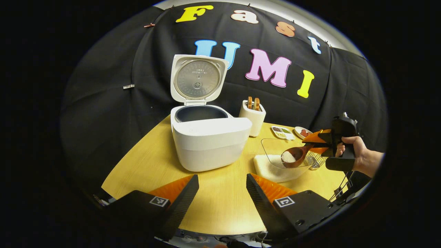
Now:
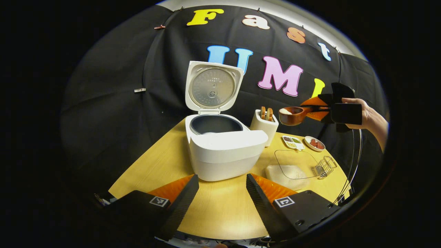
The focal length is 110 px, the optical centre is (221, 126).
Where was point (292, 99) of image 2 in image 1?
[280, 89]
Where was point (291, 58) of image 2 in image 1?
[279, 50]
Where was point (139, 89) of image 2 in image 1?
[128, 85]
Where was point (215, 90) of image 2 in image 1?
[200, 81]
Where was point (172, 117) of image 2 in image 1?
[161, 112]
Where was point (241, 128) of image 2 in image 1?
[225, 116]
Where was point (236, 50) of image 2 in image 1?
[223, 43]
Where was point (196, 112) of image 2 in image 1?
[182, 103]
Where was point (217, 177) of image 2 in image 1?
[203, 167]
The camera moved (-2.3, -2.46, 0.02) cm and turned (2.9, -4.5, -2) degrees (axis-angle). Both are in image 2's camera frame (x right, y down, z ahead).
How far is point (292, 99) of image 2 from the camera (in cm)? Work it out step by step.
Match in image 1: (280, 89)
Lens distortion: too large to triangulate
Depth ≈ 72.3 cm
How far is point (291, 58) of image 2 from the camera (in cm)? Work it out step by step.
Match in image 1: (279, 50)
Lens distortion: too large to triangulate
Depth ≈ 56.4 cm
